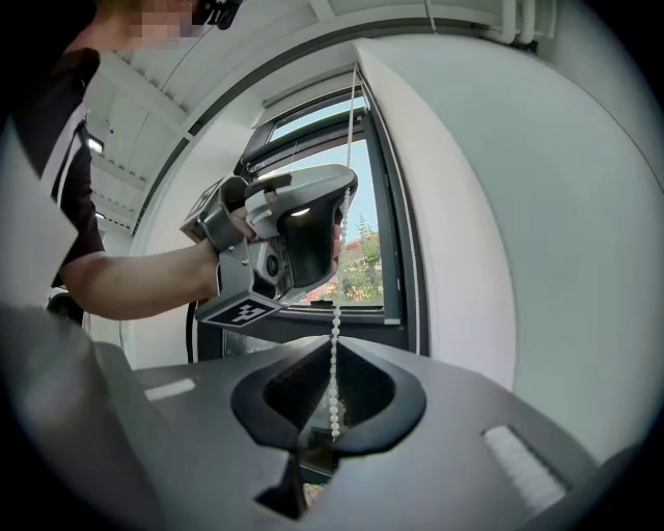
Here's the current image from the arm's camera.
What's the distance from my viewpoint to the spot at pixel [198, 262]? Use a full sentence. The distance from the camera to the spot at pixel [198, 262] is 126 millimetres.
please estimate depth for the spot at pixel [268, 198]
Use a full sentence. The spot at pixel [268, 198] has a depth from the camera of 125 millimetres.
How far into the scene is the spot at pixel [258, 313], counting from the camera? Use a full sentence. From the lens, the spot at pixel [258, 313] is about 131 millimetres away.
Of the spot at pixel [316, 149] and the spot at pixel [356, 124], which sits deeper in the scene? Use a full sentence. Of the pair the spot at pixel [316, 149] and the spot at pixel [356, 124], the one farther out is the spot at pixel [316, 149].
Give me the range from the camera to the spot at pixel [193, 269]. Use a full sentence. The camera is separated from the spot at pixel [193, 269] by 125 millimetres.
